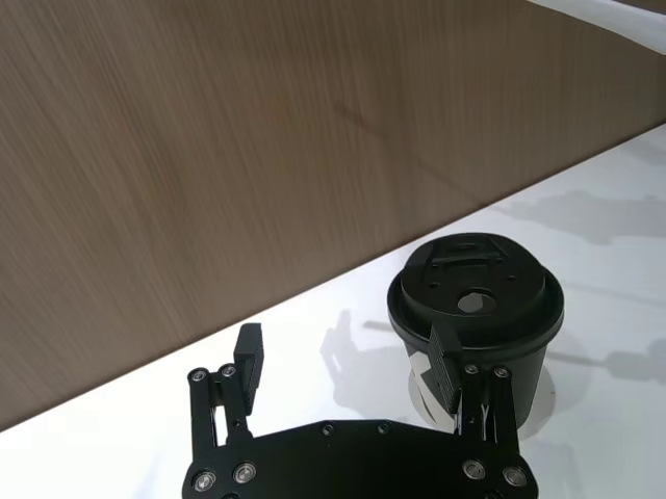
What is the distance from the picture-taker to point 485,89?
40.7cm

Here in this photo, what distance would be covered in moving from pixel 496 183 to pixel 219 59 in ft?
1.079

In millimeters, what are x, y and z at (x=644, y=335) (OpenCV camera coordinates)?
(228, 59, 297)

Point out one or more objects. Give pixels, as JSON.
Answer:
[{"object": "cup", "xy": [478, 313]}]

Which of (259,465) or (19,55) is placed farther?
(19,55)

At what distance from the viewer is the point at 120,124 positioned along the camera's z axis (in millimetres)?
285

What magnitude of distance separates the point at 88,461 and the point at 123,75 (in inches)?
11.08

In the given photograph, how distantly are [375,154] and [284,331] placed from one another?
7.26 inches

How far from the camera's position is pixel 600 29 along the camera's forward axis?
0.441 m

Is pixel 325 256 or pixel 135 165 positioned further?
pixel 325 256

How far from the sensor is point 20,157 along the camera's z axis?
26.9cm

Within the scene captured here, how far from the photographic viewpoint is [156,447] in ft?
0.991

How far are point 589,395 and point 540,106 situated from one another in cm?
31.9

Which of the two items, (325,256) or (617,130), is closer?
(325,256)

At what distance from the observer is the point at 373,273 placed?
425mm

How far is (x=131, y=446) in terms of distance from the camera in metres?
0.308

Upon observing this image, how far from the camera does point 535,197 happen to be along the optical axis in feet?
1.589

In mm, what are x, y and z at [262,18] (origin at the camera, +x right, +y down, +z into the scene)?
(-51, -172, 297)
